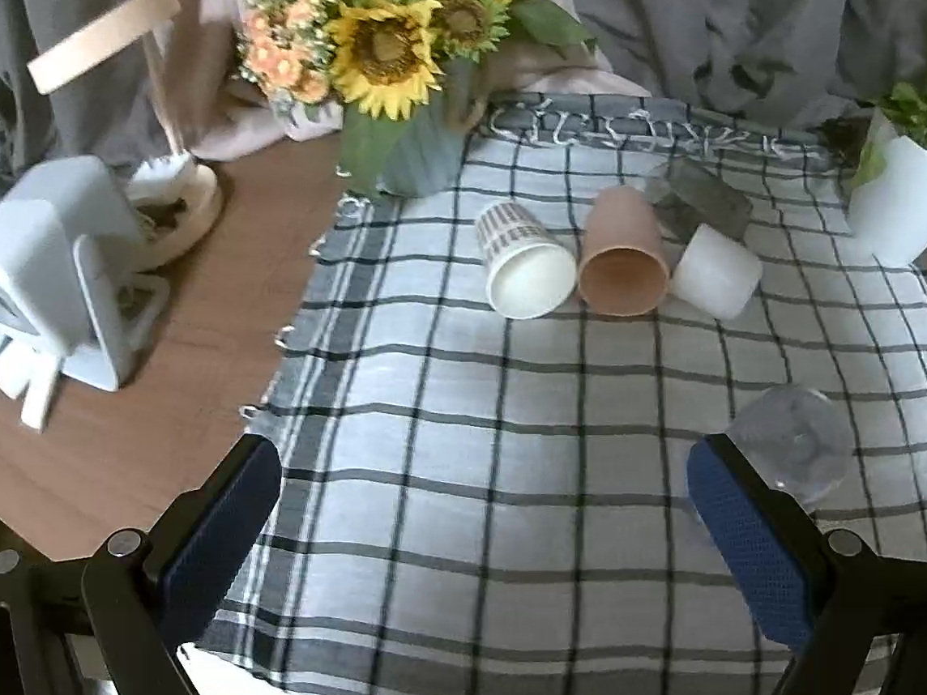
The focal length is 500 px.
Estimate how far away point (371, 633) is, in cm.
25.4
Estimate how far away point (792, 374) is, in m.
0.357
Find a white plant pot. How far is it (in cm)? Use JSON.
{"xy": [905, 191], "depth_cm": 36.5}
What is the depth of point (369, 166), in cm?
39.7
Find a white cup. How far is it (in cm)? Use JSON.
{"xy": [527, 268], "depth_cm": 38.6}
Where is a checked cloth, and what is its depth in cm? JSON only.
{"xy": [482, 546], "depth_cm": 29.3}
